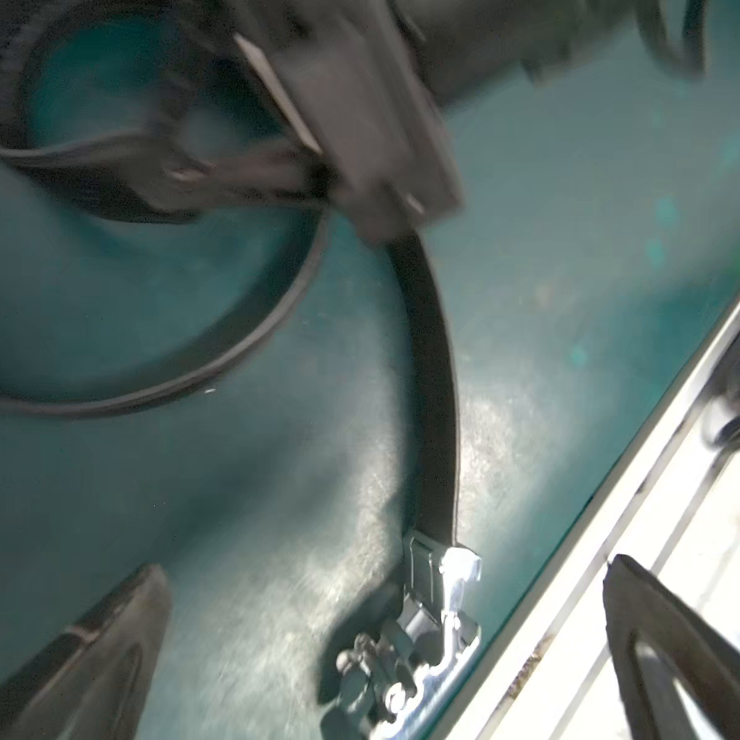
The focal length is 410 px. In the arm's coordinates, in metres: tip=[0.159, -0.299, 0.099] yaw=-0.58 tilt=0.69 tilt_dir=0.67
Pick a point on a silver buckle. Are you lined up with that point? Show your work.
Silver buckle: at (402, 671)
Spot straight below the gripper: (320, 524)
Gap right in the image: about -0.002 m
Gap up in the image: about -0.002 m
Image right, in the arm's axes = (cos(yaw), sin(yaw)) = (cos(-0.58), sin(-0.58)) = (0.836, -0.548)
Image up, in the arm's axes = (-sin(yaw), cos(yaw)) = (0.548, 0.836)
Move = gap right * image right + gap up * image up = -0.002 * (0.836, -0.548) + (-0.002) * (0.548, 0.836) = (-0.003, -0.001) m
New position = tip + move = (0.159, -0.299) + (-0.003, -0.001) = (0.156, -0.300) m
Distance to move = sqrt((-0.003)^2 + (-0.001)^2) = 0.003 m
Lined up (within 0.02 m)? 0.003 < 0.02, so yes
